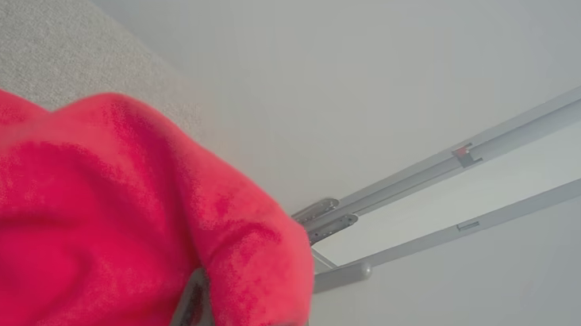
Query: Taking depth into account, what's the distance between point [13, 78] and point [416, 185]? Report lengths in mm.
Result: approx 746 mm
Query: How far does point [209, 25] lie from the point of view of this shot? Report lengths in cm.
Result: Roughly 61.1 cm from the viewpoint.
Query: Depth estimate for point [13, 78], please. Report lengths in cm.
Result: 24.4 cm from the camera.
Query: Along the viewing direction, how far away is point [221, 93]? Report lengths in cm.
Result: 68.2 cm.
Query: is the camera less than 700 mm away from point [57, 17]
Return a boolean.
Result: True
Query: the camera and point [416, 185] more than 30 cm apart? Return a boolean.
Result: True
